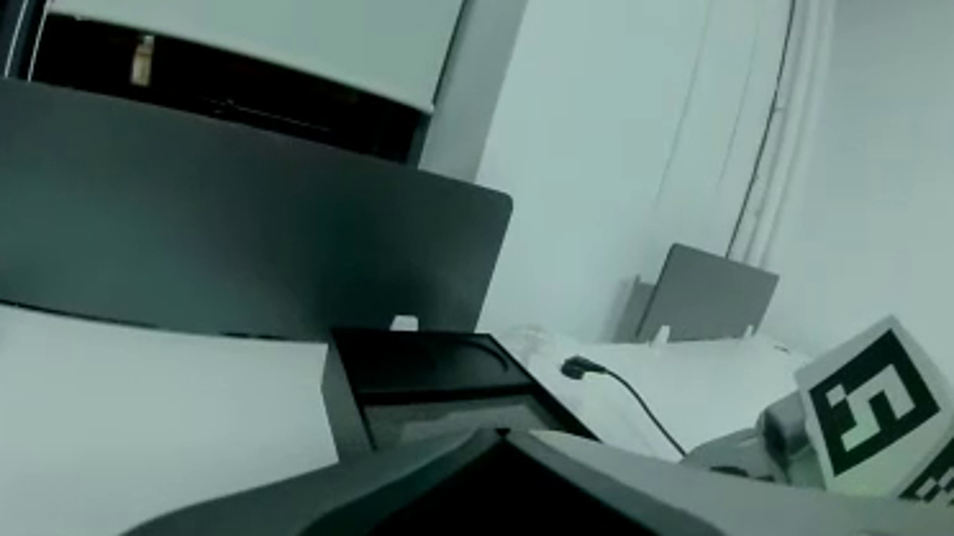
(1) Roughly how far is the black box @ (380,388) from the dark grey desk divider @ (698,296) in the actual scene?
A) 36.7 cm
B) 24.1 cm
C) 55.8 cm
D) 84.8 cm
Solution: D
